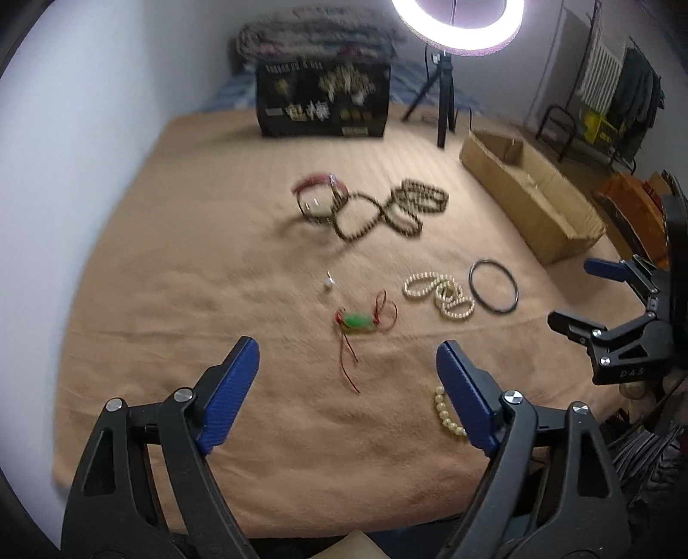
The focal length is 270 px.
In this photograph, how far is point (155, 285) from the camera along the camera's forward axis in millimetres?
242

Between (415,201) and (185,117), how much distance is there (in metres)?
0.61

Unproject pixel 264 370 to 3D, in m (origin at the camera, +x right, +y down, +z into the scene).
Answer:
(-0.069, 0.084, 0.207)

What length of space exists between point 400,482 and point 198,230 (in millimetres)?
341

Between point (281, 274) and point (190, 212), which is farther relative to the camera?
point (190, 212)

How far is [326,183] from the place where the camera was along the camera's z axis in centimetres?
27.4

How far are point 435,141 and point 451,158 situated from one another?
0.07 m

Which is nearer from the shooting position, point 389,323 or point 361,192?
point 389,323

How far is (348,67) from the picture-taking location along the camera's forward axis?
0.35m

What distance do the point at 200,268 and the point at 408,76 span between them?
1.16 m

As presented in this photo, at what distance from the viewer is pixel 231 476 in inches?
5.91

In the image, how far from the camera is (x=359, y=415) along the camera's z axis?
0.19 meters

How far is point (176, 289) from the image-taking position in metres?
0.24

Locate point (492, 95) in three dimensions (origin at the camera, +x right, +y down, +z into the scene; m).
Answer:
(1.116, -1.339, 1.447)

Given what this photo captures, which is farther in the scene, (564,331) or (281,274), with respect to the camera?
(281,274)

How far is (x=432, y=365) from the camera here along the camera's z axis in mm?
217

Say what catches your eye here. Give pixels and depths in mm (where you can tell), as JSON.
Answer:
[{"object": "dark bangle", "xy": [495, 291]}, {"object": "pale bead bracelet", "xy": [445, 413]}, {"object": "red cord", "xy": [340, 316]}, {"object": "tan blanket", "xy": [172, 301], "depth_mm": 234}, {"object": "open cardboard box", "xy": [533, 198], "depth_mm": 273}, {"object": "cream pearl strand", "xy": [439, 297]}]

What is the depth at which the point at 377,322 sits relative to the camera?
238 millimetres
